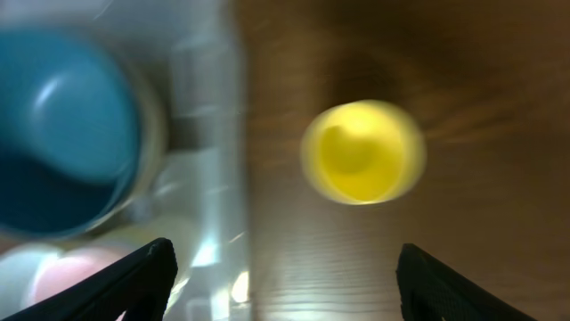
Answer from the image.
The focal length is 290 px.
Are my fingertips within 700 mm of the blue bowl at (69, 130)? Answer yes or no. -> Yes
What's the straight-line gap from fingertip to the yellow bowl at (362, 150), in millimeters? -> ~150 mm
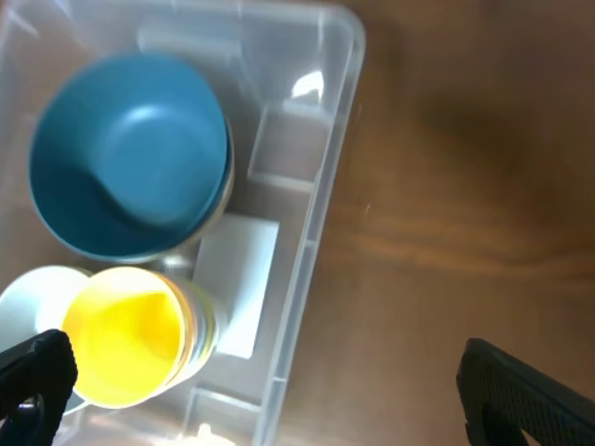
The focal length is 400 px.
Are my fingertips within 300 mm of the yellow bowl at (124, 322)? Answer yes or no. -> Yes
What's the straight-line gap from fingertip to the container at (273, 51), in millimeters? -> ~257 mm
